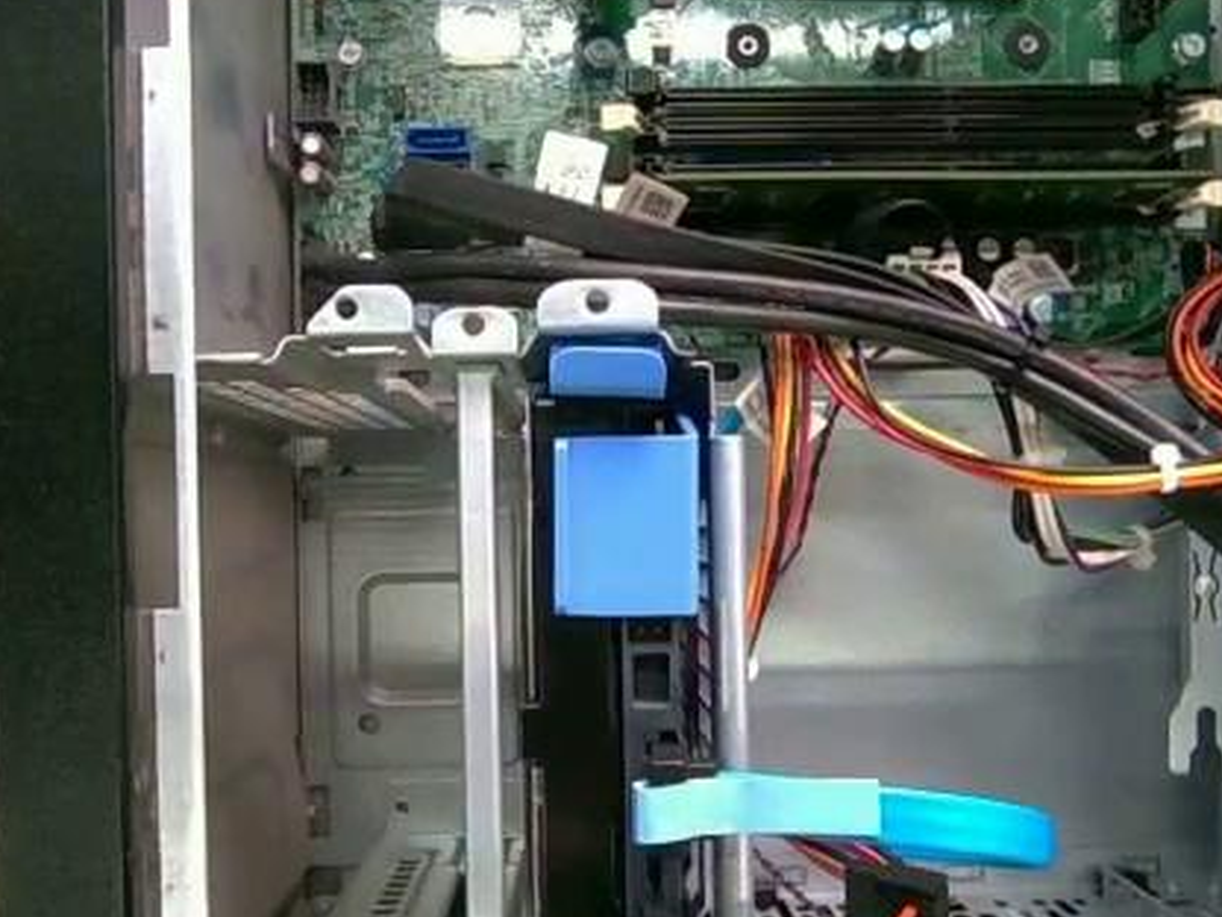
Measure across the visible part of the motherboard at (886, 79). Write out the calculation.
Actual span ~ 24.3 cm
Opposite edges: (298, 79), (1211, 79)
Apparent span = 1211 - 298 = 913 px
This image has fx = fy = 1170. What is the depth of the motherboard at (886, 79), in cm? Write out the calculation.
Depth = focal length * actual span / apparent span = 1170 * 24.3 / 913 = 31.1 cm
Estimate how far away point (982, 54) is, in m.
0.310
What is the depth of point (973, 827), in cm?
16.4
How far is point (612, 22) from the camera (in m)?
0.309
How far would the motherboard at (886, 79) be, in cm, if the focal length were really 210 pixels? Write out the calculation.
Depth = focal length * actual span / apparent span = 210 * 24.3 / 913 = 5.6 cm
